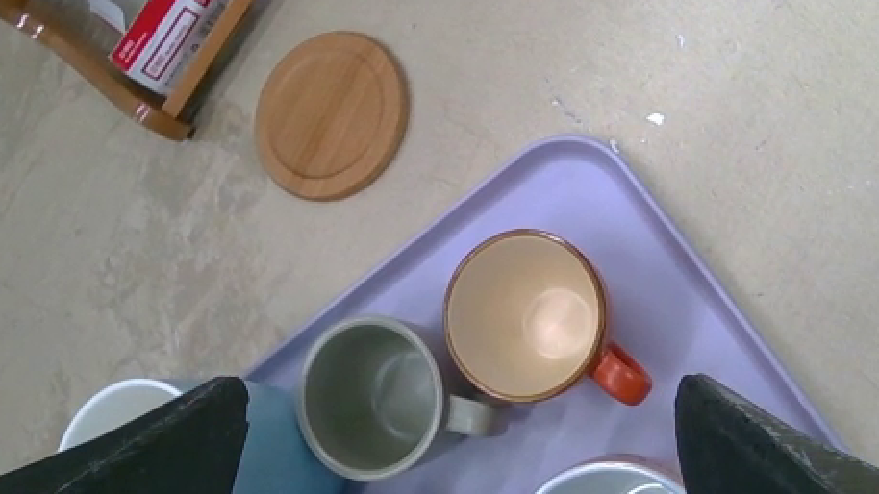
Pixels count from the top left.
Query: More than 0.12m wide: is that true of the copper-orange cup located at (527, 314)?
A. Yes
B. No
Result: B
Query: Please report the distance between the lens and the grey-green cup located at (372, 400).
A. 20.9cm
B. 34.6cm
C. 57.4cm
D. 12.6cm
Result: B
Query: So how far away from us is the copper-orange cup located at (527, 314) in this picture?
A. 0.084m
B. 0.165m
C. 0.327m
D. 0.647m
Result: C
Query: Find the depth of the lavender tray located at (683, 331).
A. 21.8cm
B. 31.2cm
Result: B
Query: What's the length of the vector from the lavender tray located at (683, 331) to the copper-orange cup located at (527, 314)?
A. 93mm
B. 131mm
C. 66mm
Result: C
